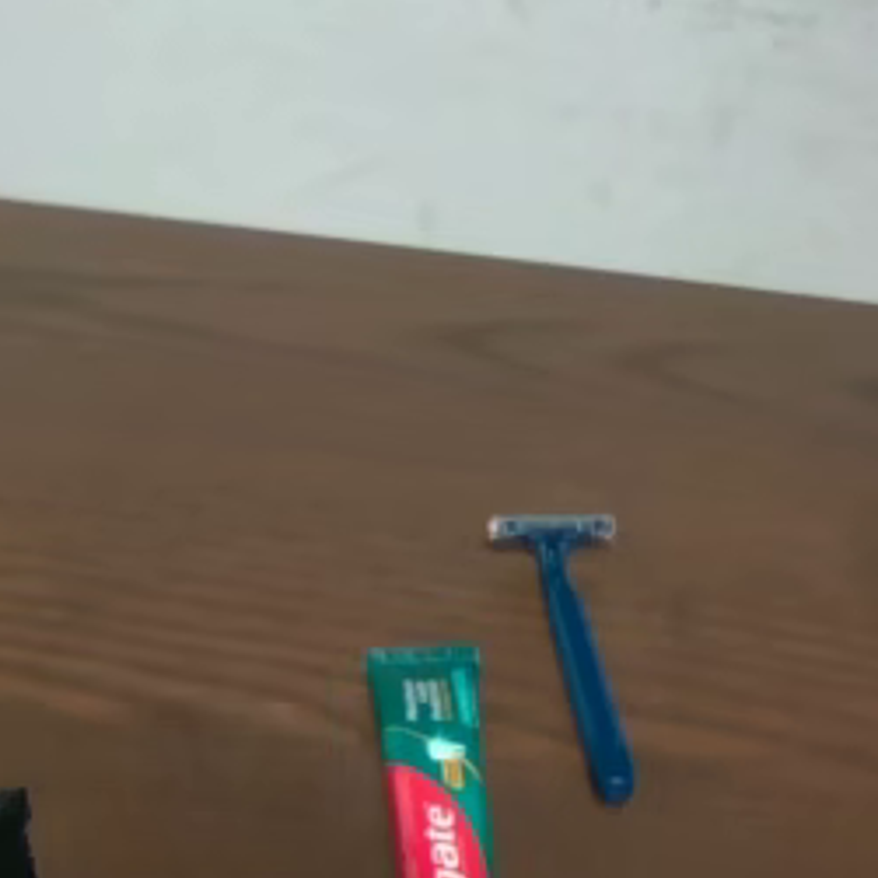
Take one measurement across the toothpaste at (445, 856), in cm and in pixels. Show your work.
True size ≈ 2.2 cm
Edge pixels: (401, 861), (492, 852)
Size in the image = √((492 - 401)² + (861 - 852)²) = 91 px
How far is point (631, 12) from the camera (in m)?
0.549
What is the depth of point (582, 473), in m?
0.448
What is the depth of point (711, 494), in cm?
44.7
